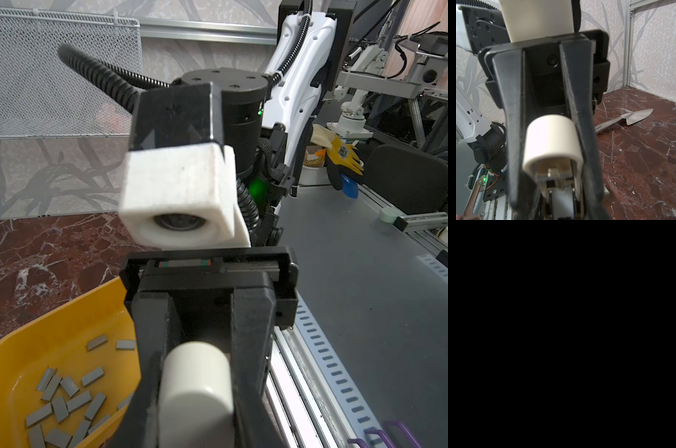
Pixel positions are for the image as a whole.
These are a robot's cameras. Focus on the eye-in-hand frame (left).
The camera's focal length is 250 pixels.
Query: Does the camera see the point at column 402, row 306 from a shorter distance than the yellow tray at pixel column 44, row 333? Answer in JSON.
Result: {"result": false}
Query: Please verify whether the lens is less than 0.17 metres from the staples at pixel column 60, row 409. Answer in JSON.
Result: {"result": false}
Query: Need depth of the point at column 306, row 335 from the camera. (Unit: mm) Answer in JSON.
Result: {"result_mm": 434}
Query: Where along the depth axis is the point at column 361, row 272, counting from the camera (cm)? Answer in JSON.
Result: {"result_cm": 56.8}
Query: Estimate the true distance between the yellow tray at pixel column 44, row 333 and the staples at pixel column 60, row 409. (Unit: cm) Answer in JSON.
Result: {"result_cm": 9.3}
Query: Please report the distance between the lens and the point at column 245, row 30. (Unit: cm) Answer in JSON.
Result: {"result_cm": 55.1}
